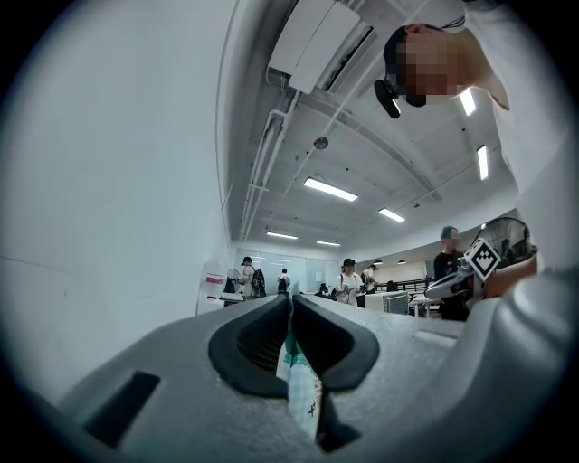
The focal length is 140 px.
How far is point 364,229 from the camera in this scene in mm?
5662

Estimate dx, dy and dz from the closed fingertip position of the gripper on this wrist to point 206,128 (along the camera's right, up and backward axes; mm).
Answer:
(-570, 726, -611)

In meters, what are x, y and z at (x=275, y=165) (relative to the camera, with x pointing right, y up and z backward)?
(-0.344, 1.498, -3.117)

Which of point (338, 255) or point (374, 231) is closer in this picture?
point (374, 231)

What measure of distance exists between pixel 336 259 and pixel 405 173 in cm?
447.9

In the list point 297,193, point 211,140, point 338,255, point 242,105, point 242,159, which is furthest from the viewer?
point 338,255

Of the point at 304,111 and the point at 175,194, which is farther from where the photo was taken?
the point at 304,111

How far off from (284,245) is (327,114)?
486.9 cm

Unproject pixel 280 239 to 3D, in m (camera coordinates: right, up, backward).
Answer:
(-0.383, -0.483, -5.857)

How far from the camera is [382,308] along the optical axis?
1.01m

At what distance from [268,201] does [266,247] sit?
2.02 meters

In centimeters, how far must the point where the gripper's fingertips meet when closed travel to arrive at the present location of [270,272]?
559.6

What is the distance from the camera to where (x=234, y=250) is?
5260 mm

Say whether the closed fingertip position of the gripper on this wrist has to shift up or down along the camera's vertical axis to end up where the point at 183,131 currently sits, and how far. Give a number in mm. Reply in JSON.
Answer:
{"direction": "up", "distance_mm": 528}

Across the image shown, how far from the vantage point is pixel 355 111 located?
5.432 ft

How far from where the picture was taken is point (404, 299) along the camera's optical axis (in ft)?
3.54

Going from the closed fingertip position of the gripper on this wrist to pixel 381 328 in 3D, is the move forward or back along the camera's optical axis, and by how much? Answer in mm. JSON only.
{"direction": "back", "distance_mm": 63}

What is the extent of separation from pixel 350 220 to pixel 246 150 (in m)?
4.60

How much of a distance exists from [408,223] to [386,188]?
6.323 ft

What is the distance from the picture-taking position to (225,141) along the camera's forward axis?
1.33 m

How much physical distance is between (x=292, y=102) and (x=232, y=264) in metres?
5.34

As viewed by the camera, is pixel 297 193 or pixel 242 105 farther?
pixel 297 193

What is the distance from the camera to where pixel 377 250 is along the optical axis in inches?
193.62

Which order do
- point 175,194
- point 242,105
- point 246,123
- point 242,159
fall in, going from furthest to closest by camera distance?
point 242,159
point 246,123
point 242,105
point 175,194

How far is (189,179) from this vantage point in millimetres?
735

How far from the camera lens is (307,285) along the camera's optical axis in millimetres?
5477

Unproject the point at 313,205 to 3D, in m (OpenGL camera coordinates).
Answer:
(0.820, 0.774, -4.655)
